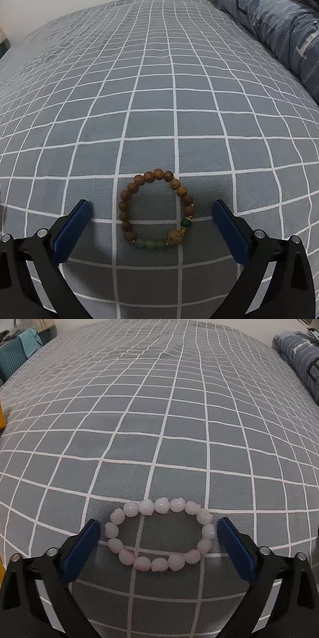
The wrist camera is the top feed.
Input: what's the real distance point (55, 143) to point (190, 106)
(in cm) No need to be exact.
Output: ~16 centimetres
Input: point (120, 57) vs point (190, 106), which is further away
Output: point (120, 57)
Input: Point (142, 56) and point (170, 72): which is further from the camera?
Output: point (142, 56)
